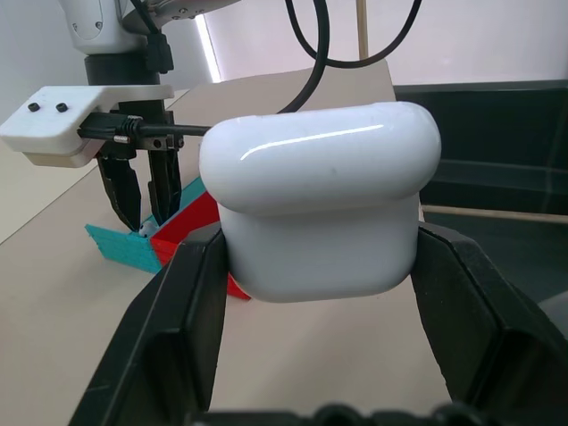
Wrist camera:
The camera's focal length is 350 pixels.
Next: depth of point (145, 214) minus depth of point (432, 255). Tell me briefly.
9.6 in.
Which is closer to the camera if you compare point (61, 194) and point (405, 119)? Answer in a sentence.
I'd say point (405, 119).
Depth to point (350, 213), please. Answer in a sentence.
It's about 3.3 in away.
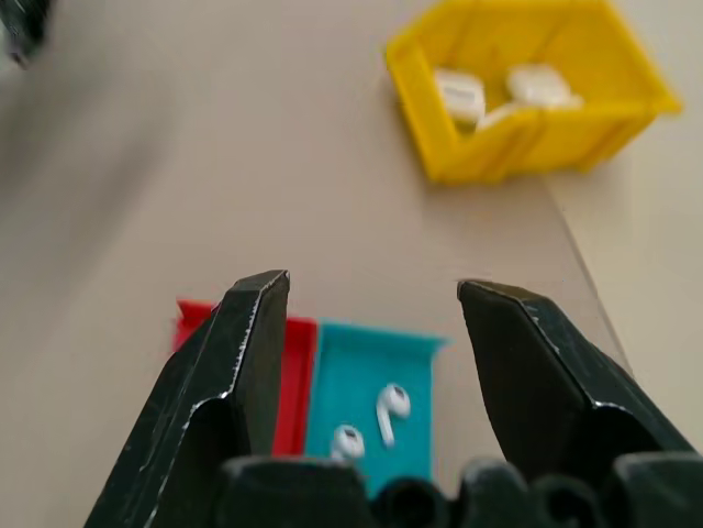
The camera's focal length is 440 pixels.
Next: depth of point (591, 150) minus depth of point (240, 345). Tell me briefly.
9.8 in.
Which is closer to the camera if you compare point (406, 406) and point (629, 35)? Answer in a sentence.
I'd say point (406, 406).
Depth to point (564, 352), please. Answer in a sentence.
It's about 2.6 in away.
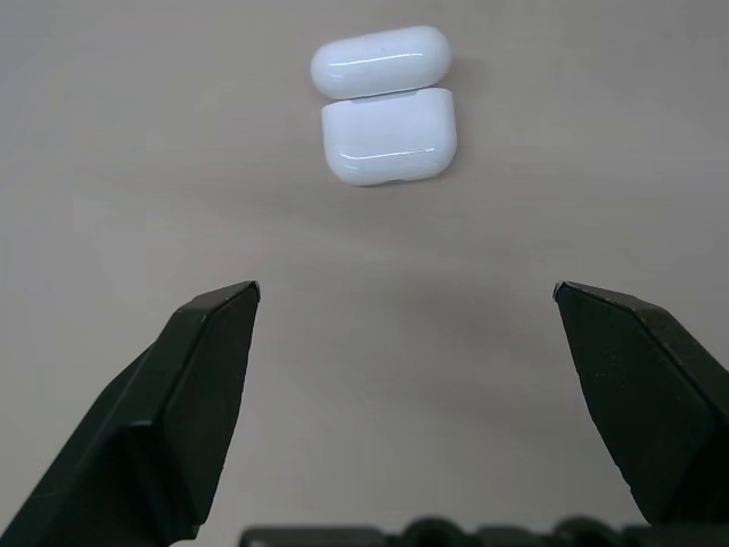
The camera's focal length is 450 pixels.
Depth to point (399, 76), please. Answer in a sentence.
It's about 6.1 in away.
